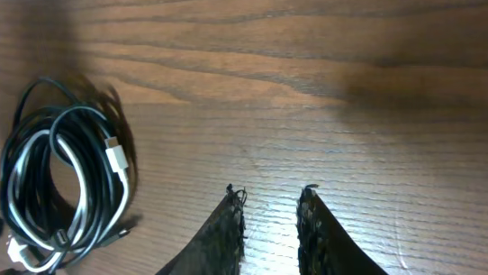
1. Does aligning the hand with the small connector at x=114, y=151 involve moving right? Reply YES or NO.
NO
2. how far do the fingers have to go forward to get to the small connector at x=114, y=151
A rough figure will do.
about 10 cm
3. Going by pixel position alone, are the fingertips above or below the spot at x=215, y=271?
above
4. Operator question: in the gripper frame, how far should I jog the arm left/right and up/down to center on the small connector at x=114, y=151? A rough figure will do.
10 cm left, then 4 cm down
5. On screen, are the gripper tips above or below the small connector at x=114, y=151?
below
